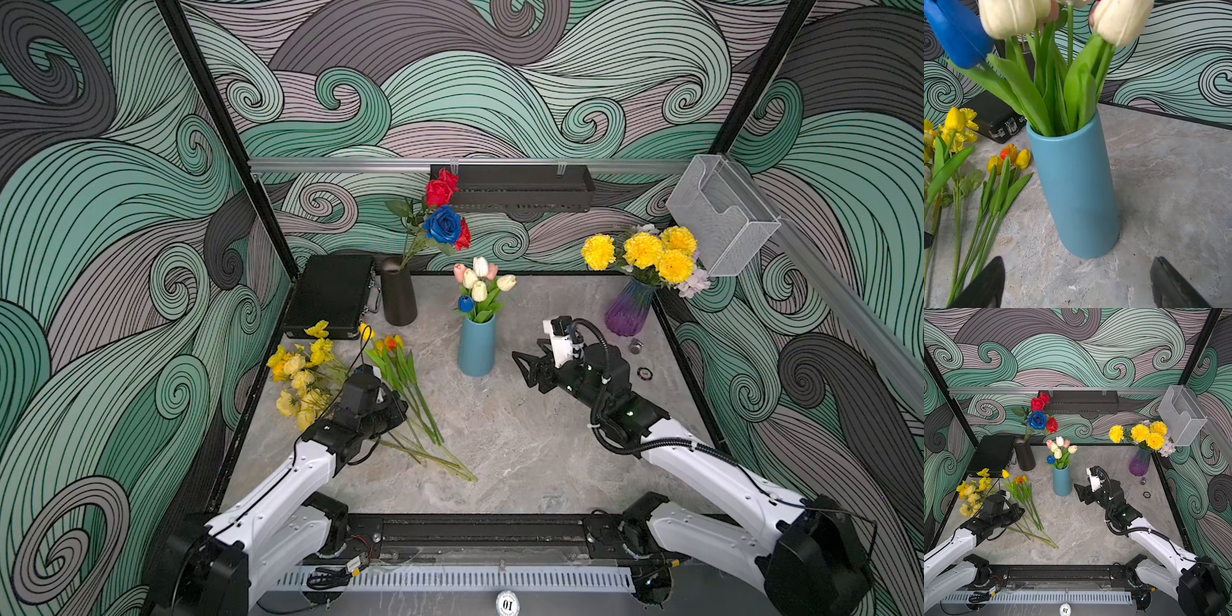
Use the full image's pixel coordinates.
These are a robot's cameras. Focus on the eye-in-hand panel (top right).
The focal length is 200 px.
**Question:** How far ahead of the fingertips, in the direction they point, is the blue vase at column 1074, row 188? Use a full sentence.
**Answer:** Along the gripper's pointing direction, the blue vase at column 1074, row 188 lies ahead of the fingertips by 11.3 centimeters.

